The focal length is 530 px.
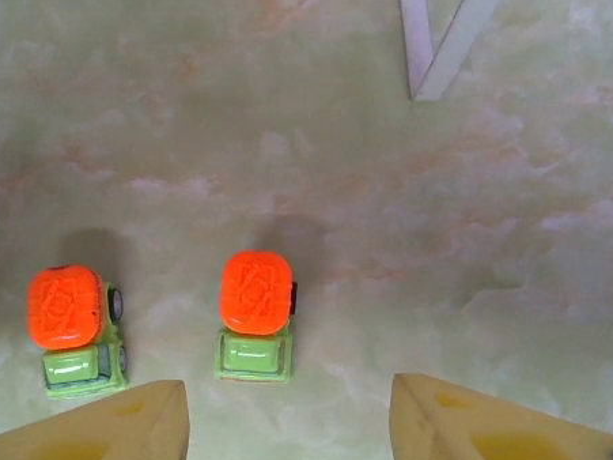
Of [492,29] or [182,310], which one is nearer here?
[182,310]

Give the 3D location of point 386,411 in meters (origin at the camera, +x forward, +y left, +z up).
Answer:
(0.215, -0.031, -0.071)

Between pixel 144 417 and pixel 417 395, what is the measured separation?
41 mm

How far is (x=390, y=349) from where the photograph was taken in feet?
0.721

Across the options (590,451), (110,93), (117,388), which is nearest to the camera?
(590,451)

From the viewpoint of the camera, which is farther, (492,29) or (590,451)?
(492,29)

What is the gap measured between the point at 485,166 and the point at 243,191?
4.20 inches

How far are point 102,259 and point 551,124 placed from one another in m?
0.206

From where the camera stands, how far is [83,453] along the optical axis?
0.068 m

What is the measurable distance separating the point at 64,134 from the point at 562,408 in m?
0.240

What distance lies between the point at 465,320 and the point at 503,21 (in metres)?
0.141

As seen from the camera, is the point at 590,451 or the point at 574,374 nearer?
the point at 590,451

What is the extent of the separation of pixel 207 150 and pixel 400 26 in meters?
0.108

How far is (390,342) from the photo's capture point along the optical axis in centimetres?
22.0

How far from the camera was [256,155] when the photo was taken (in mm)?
233

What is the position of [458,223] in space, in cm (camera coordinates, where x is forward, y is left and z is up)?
(23.0, -6.5, 0.3)

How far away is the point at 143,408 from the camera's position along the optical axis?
0.257 feet

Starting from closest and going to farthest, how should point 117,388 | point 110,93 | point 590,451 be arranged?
point 590,451 → point 117,388 → point 110,93

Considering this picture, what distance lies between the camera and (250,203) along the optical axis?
0.229 metres

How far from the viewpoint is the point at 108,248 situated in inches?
8.82

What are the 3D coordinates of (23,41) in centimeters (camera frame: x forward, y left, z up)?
(24.1, 13.6, 9.0)

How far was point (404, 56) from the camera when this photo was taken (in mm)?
244

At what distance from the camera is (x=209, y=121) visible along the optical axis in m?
0.236
